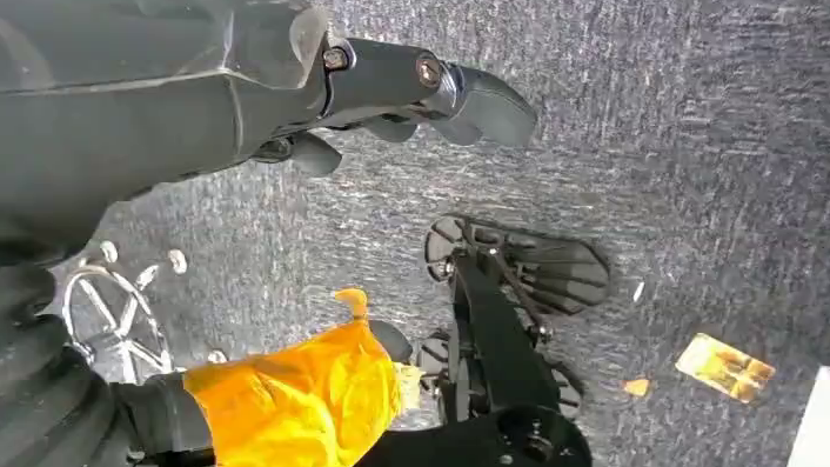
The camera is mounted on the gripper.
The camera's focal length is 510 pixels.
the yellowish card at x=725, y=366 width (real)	0.054 m
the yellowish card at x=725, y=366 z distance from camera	0.579 m
